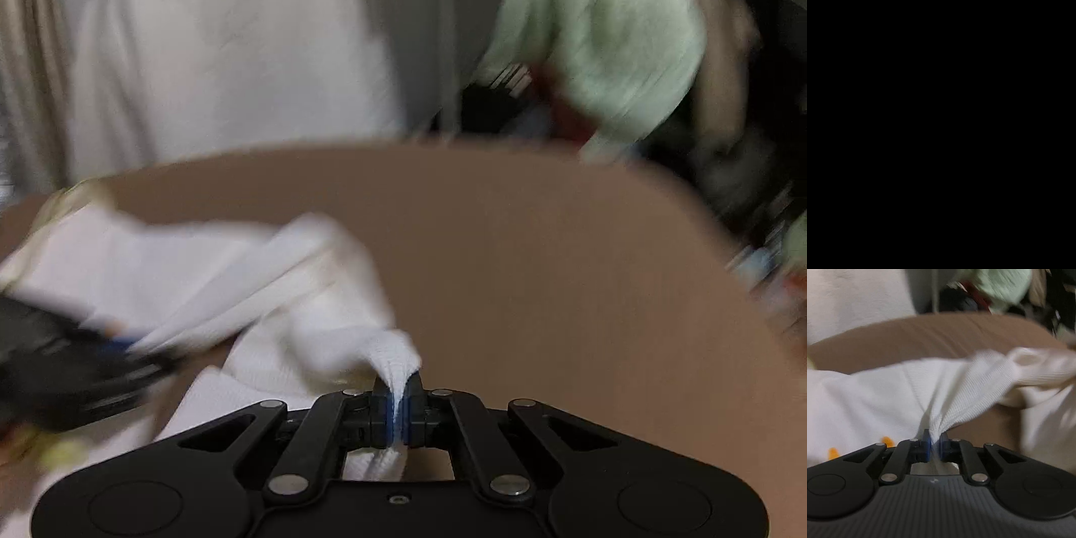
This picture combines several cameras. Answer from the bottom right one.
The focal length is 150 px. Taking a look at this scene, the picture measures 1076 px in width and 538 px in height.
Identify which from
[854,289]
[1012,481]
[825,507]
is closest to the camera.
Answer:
[825,507]

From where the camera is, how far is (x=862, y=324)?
0.451m

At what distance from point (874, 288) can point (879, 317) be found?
0.115 m

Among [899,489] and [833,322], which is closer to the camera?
[899,489]

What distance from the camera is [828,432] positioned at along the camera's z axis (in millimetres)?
143

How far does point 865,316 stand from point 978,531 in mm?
600

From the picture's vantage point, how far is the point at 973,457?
7.9 cm

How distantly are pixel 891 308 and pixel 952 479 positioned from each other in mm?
567

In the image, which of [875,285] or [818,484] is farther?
[875,285]

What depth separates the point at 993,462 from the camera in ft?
0.243

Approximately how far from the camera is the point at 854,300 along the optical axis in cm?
38.3

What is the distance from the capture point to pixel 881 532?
34 millimetres

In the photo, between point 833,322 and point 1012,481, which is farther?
point 833,322

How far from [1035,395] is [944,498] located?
180mm

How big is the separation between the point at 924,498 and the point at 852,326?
583 millimetres

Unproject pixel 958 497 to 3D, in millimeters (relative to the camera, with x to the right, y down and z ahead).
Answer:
(7, 36, 51)

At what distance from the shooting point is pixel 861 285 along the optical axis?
0.360m

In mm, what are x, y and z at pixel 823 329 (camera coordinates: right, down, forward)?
(-411, -261, 379)

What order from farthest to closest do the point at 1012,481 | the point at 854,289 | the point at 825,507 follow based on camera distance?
1. the point at 854,289
2. the point at 1012,481
3. the point at 825,507

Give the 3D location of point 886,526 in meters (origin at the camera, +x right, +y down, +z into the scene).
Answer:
(-0.018, 0.041, 0.037)

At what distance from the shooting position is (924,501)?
49 mm

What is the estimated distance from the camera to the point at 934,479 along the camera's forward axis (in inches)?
2.44

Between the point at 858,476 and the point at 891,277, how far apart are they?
57.6 cm
